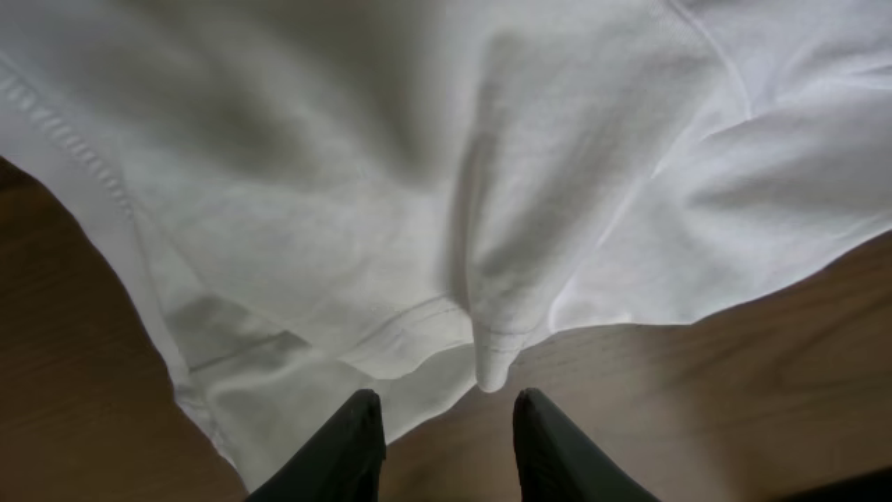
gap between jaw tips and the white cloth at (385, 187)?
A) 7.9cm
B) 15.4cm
A

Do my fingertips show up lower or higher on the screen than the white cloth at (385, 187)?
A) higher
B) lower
B

